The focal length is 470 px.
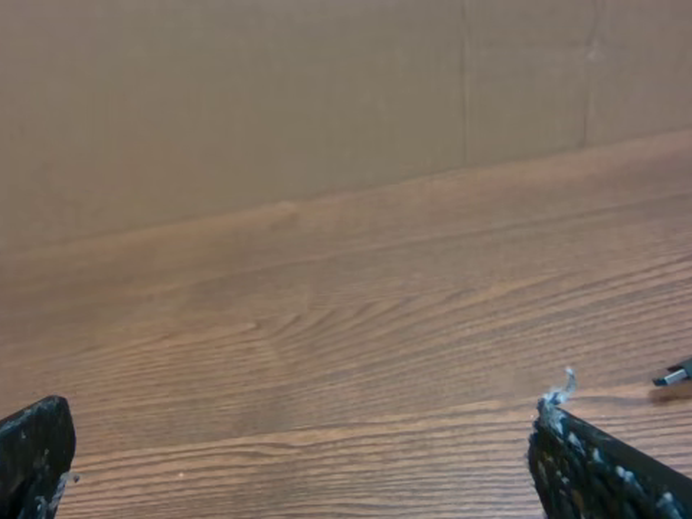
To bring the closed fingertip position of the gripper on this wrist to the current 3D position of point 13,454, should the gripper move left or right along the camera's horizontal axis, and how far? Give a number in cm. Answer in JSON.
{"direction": "left", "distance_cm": 4.6}

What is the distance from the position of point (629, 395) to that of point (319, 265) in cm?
27.4

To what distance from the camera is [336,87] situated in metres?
0.559

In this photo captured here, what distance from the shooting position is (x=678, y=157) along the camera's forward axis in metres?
0.537

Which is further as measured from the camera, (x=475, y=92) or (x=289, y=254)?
(x=475, y=92)

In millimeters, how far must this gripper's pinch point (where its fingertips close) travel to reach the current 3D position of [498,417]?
224

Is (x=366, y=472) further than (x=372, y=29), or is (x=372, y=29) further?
(x=372, y=29)

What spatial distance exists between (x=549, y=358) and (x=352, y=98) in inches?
14.92

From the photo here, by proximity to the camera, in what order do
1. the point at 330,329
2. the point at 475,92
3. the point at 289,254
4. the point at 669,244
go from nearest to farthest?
1. the point at 330,329
2. the point at 669,244
3. the point at 289,254
4. the point at 475,92

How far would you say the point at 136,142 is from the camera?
57.5cm

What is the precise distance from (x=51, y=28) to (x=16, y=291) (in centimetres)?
30.9

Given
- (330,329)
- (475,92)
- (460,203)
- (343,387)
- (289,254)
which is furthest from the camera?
(475,92)

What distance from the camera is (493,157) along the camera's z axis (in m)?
0.614

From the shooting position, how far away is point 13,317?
0.478m

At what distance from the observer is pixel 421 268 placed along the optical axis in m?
0.433

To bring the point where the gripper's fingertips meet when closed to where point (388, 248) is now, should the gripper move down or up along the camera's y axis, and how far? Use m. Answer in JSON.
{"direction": "up", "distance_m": 0.045}

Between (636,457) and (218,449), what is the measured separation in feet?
0.888

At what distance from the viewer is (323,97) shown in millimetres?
563

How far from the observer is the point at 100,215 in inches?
24.46

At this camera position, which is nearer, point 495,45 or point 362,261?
point 362,261

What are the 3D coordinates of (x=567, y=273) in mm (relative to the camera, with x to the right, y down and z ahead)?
(179, 11, 396)

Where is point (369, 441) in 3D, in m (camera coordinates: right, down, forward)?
(0.014, 0.110, 0.285)

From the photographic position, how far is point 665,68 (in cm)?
57.3

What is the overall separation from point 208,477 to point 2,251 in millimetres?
569

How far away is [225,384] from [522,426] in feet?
0.665

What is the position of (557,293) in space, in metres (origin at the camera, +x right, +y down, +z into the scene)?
(0.163, 0.026, 0.376)

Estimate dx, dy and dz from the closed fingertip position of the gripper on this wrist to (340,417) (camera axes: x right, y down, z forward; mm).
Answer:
(5, 68, 209)
